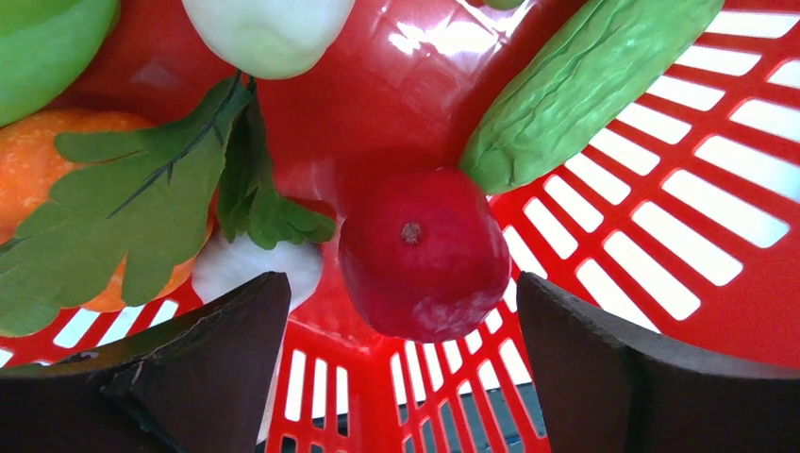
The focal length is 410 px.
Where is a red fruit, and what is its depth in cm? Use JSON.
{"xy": [419, 255], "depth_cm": 14.6}
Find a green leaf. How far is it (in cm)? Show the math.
Pixel: (141, 198)
Opposite edges: (100, 132), (155, 297)
Apparent span = √((155 - 100)² + (297 - 132)²) = 174 px
True span ≈ 5.8 cm
Distance = focal length · true span / apparent span = 410 · 5.8 / 174 = 13.7 cm
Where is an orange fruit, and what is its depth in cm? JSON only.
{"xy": [38, 160], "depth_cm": 13.1}
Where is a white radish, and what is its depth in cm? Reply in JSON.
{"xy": [269, 33], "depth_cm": 11.9}
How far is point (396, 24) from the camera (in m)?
0.161
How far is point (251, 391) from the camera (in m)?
0.113
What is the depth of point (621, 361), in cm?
7.5
